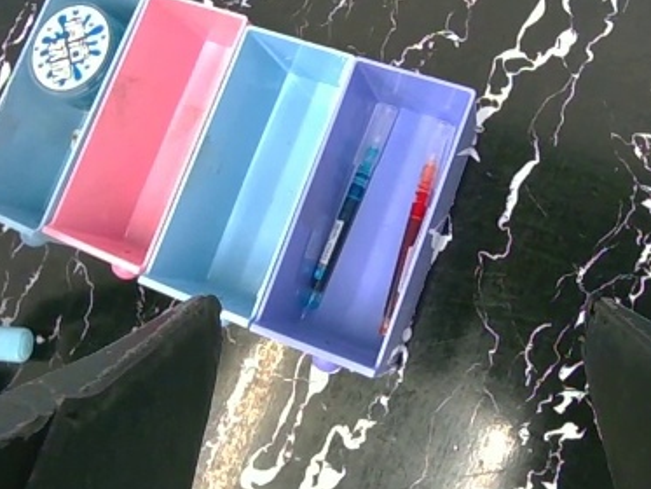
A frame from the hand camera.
<question>Which sits further from the lens, the spot at (65, 268) or the spot at (583, 439)? Reply in plain English.</question>
<answer>Farther: the spot at (65, 268)</answer>
<question>Quick one: depth of the spot at (81, 14)? Reply in plain English.</question>
<answer>It's roughly 17.9 inches from the lens.</answer>
<question>I'm trying to figure out if the spot at (248, 7) or the spot at (280, 278) is closer to the camera. Which? Reply in plain English.</question>
<answer>The spot at (280, 278) is in front.</answer>
<question>I want to know how far the spot at (643, 303) is from the camera. Reply in plain English.</question>
<answer>Its depth is about 15.5 inches.</answer>
<question>How far does the spot at (330, 358) lie from the point of view of this shot? Reply in plain English.</question>
<answer>The camera is 14.5 inches from the spot at (330, 358).</answer>
